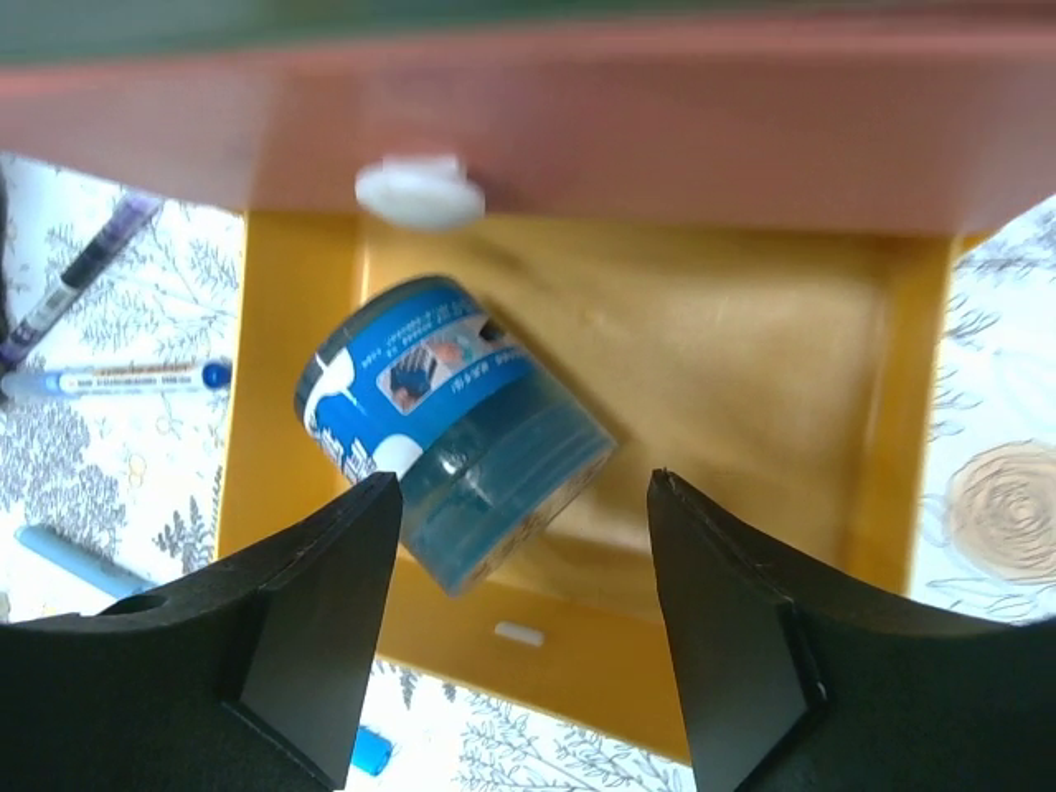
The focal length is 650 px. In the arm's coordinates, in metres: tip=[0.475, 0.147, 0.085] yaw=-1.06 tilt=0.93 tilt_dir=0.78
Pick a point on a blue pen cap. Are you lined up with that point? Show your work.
Blue pen cap: at (372, 751)
Going straight down, the gripper lands at: (532, 483)
Gap right in the picture ≈ -0.089 m
Gap up in the picture ≈ -0.111 m
Picture right, in the arm's axes = (cos(yaw), sin(yaw)) = (cos(-1.06), sin(-1.06)) = (0.489, -0.872)
Picture up, in the arm's axes = (-sin(yaw), cos(yaw)) = (0.872, 0.489)
Move = gap right · picture right + gap up · picture up = -0.089 · (0.489, -0.872) + (-0.111) · (0.872, 0.489) = (-0.140, 0.023) m
Target = tip + move = (0.475, 0.147) + (-0.140, 0.023) = (0.335, 0.170) m
Distance to move = √((-0.140)² + 0.023²) = 0.142 m
Lined up (within 0.02 m)? 0.142 ≥ 0.02, so no
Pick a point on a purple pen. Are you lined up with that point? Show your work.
Purple pen: at (137, 207)
Going straight down, the gripper lands at: (532, 483)
Gap right in the picture ≈ -0.200 m
Gap up in the picture ≈ 0.107 m
Picture right, in the arm's axes = (cos(yaw), sin(yaw)) = (cos(-1.06), sin(-1.06)) = (0.489, -0.872)
Picture up, in the arm's axes = (-sin(yaw), cos(yaw)) = (0.872, 0.489)
Move = gap right · picture right + gap up · picture up = -0.200 · (0.489, -0.872) + 0.107 · (0.872, 0.489) = (-0.004, 0.227) m
Target = tip + move = (0.475, 0.147) + (-0.004, 0.227) = (0.471, 0.374) m
Distance to move = √((-0.004)² + 0.227²) = 0.227 m
Lined up (within 0.02 m)? 0.227 ≥ 0.02, so no
